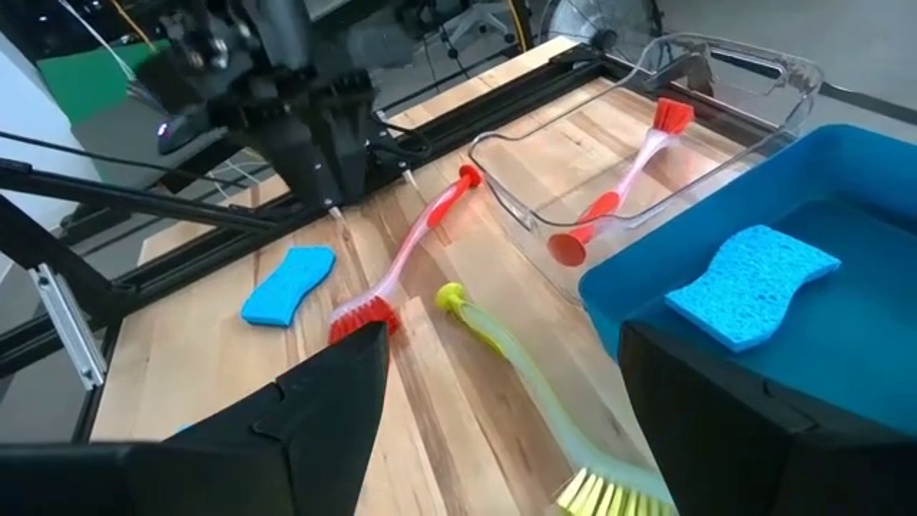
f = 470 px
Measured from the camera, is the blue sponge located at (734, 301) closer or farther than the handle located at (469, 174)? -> Closer
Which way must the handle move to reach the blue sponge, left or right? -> Right
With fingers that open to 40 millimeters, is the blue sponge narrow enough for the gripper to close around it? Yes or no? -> No
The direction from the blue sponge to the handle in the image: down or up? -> Up
